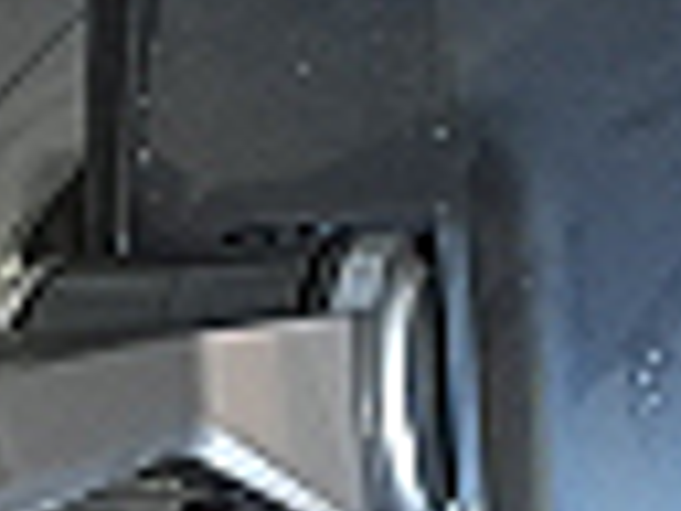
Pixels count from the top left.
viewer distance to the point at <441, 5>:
44.6 centimetres.
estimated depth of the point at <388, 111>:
44.7 centimetres.
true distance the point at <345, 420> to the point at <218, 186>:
20.2 centimetres.
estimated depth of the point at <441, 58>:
44.1 centimetres.
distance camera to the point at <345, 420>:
30.3 centimetres.
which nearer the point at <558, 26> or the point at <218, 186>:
The point at <558, 26>.
